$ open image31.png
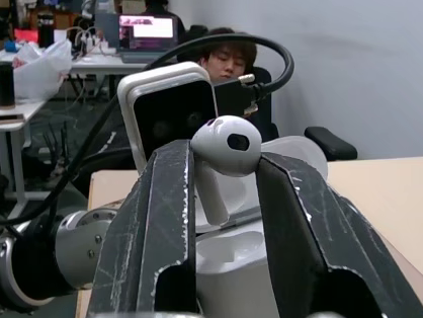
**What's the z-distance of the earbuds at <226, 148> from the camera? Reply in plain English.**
It's about 9.6 cm away.

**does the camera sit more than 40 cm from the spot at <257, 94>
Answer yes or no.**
no

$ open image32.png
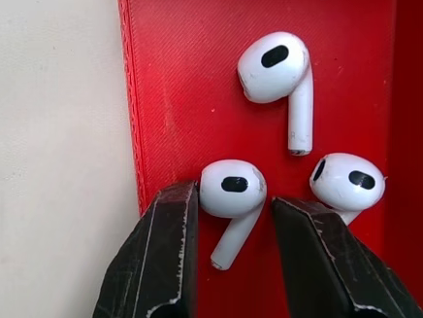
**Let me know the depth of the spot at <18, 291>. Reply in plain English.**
10.7 cm or so.

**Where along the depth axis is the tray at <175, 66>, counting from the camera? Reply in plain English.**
Looks like 9.9 cm.

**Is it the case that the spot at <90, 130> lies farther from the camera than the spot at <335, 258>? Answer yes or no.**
yes

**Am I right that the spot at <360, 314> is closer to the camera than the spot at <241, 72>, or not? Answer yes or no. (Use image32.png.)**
yes

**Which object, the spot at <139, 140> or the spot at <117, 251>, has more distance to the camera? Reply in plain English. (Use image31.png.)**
The spot at <139, 140>, by depth.

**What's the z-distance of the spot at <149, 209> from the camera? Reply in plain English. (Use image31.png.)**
Estimated at 6.6 cm.

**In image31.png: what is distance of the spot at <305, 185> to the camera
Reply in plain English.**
Looks like 7.5 cm.

